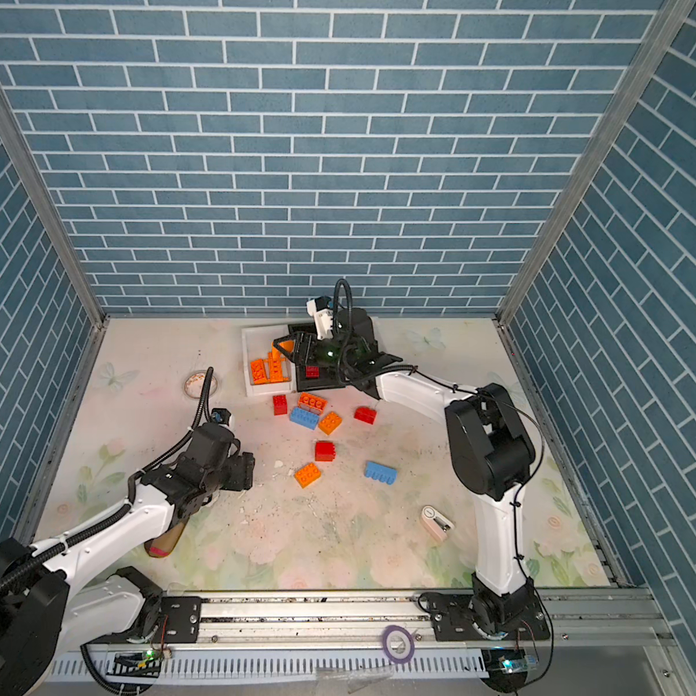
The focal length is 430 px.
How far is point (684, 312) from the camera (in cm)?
71.4
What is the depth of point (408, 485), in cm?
92.1
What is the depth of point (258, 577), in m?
0.801
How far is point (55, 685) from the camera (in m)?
0.696
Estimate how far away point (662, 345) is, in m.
0.754
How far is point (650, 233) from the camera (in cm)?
77.6
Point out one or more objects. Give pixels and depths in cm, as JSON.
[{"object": "red curved lego", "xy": [361, 413], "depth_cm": 100.5}, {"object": "white pink small device", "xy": [435, 522], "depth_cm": 84.8}, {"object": "small orange lego square", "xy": [330, 422], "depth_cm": 99.3}, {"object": "purple tape ring", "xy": [398, 645], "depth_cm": 73.0}]
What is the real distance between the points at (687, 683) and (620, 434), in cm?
41.2
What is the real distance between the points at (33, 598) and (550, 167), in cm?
117.2
